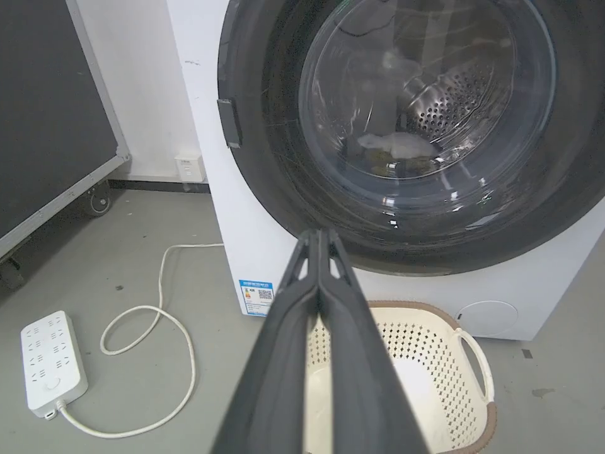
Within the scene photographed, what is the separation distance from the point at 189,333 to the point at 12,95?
2.392 feet

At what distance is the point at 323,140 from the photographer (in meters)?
0.449

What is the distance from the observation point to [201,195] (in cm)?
122.9

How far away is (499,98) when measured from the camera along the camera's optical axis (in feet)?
1.232

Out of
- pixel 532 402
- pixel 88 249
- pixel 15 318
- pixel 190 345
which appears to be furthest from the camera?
pixel 88 249

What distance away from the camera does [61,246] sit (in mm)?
1021

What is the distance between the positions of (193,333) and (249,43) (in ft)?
1.985

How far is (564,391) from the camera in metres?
0.538

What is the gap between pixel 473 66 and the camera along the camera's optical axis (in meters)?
0.362

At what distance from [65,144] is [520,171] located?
113.8 centimetres

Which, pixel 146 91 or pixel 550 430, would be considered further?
pixel 146 91

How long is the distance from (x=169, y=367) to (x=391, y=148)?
0.607 metres

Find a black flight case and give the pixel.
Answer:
[4, 114]

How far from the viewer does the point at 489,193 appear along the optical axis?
40.2 centimetres

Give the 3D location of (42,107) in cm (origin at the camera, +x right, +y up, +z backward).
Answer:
(-70.6, 32.5, -84.5)

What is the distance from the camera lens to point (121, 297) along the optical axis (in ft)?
2.689

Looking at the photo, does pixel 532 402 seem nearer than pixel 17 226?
Yes

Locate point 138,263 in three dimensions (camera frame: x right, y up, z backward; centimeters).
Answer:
(-47.5, -10.6, -92.7)
